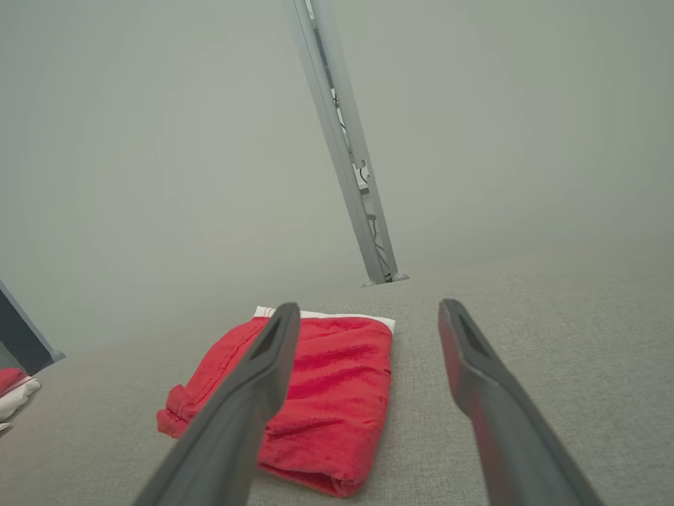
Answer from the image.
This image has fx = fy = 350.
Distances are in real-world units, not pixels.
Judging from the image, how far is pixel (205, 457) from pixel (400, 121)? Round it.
about 67 cm
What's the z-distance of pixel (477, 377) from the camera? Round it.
about 7 cm
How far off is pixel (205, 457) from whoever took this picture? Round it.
about 6 cm
